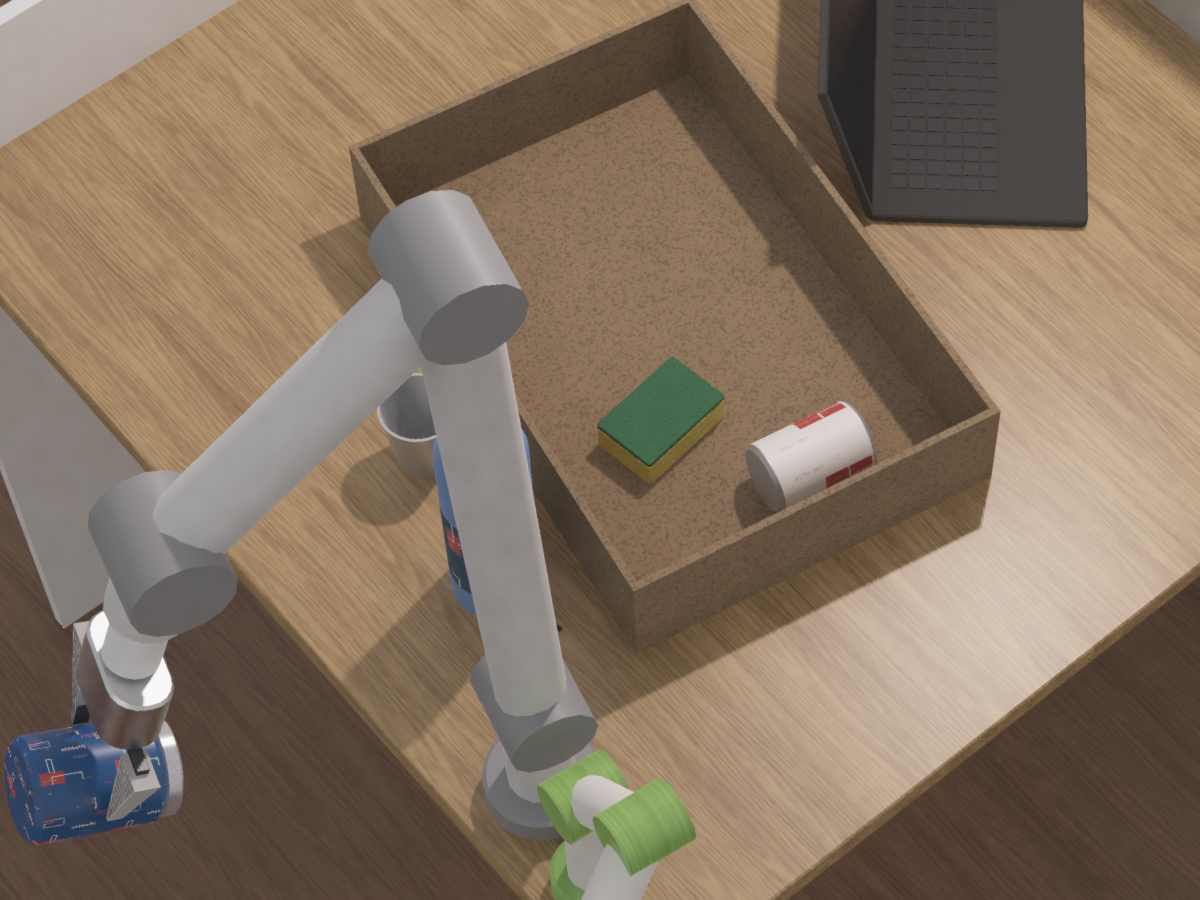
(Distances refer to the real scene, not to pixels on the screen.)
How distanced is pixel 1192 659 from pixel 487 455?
6.154 ft

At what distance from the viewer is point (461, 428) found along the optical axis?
2271mm

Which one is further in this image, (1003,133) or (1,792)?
(1,792)

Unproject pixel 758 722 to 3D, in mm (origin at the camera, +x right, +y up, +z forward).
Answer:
(149, -257, 2897)

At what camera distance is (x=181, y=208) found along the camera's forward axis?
3246 millimetres

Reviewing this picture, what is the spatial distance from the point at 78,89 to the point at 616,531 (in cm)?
80.6

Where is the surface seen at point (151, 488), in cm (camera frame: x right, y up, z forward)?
(-32.8, -2.8, 224.8)

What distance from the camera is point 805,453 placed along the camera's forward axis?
296.7cm

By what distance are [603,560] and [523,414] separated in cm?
16.6

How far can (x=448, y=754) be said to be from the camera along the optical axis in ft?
9.482

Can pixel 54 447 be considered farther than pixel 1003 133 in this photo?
Yes

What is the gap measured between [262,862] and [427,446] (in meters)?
1.037

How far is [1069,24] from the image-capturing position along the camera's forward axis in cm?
332.4

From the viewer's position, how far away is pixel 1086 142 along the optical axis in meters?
3.240

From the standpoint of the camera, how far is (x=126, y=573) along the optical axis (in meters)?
2.227

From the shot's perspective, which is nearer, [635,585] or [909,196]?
[635,585]

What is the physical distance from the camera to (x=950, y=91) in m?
3.280

